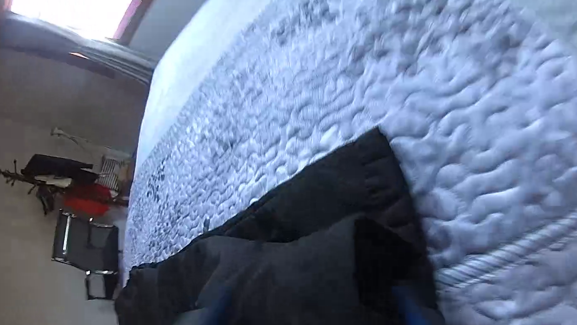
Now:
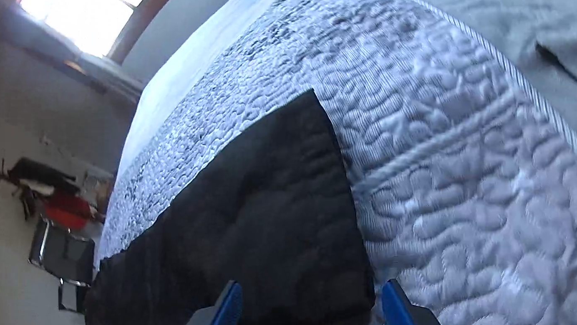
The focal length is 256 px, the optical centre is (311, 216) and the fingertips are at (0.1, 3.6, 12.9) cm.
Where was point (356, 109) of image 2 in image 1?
[457, 165]
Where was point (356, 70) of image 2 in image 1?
[453, 100]
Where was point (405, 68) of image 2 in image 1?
[522, 120]
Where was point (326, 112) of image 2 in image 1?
[413, 159]
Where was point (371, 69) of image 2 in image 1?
[475, 105]
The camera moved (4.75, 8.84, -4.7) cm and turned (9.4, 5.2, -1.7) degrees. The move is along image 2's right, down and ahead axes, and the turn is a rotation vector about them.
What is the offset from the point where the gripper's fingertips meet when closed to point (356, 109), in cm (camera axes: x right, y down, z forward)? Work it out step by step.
Same point in image 1: (457, 165)
Lens distortion: significant, but it mostly cancels in the depth
With the camera's turn undone = (457, 165) rotated by (-9.4, -5.2, 1.7) degrees = (426, 213)
Disparity in y = 213 - 109 = 104 px
Pixels from centre = 213 - 216 = -3 px
Depth = (focal length * move down - pixels from centre * move ahead) / disparity = (256 * 8.84 - (-3) * (-4.7)) / 104 = (2263.04 - 14.1) / 104 = 2248.94 / 104 = 21.6 cm
Right of the camera: about 4.0 cm
Down from the camera: about -9.7 cm
From the fingertips = (right, down, depth) - fingertips = (4.0, -9.7, 21.6) - (0.1, 3.6, 12.9) = (3.9, -13.3, 8.7) cm
Would the fingertips close on that exact spot? no
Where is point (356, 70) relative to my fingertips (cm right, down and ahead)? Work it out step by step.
Same point in image 1: (453, 100)
Lens distortion: significant, but it mostly cancels in the depth
With the camera's turn undone = (453, 100) rotated by (-9.4, -5.2, 1.7) degrees = (420, 155)
Disparity in y = 155 - 70 = 85 px
Pixels from centre = 155 - 216 = -61 px
Depth = (focal length * move down - pixels from centre * move ahead) / disparity = (256 * 8.84 - (-61) * (-4.7)) / 85 = (2263.04 - 286.7) / 85 = 1976.34 / 85 = 23.3 cm
Right of the camera: about 4.7 cm
Down from the camera: about -15.2 cm
From the fingertips = (right, down, depth) - fingertips = (4.7, -15.2, 23.3) - (0.1, 3.6, 12.9) = (4.6, -18.8, 10.4) cm
Would the fingertips close on that exact spot? no
